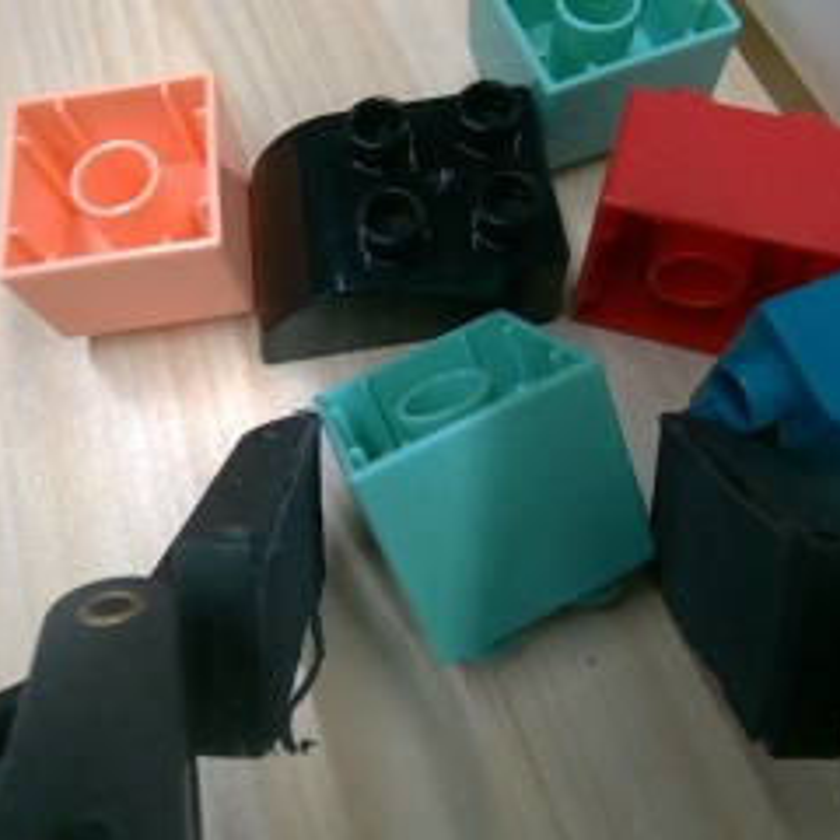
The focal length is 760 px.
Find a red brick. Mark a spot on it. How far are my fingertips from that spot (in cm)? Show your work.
Where the fingertips would meet: pixel (482, 464), depth ≈ 11.2 cm
Red brick: pixel (726, 211), depth ≈ 9.2 cm
Forward = object depth - fingertip depth = 9.2 - 11.2 = -2.0 cm
Right of the fingertips ≈ 2.8 cm
Down from the fingertips ≈ -3.2 cm
Straight-line distance = √(forward² + right² + down²) = √((-2.0)² + 2.8² + (-3.2)²) = 4.7 cm
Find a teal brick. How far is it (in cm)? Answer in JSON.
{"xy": [505, 526], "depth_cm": 8.2}
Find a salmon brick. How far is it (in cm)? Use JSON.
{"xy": [117, 201], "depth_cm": 11.6}
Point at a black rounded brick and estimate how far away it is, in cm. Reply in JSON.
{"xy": [418, 211], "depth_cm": 10.4}
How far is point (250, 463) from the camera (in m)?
0.082
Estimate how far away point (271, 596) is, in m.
0.070
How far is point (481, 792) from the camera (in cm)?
10.0
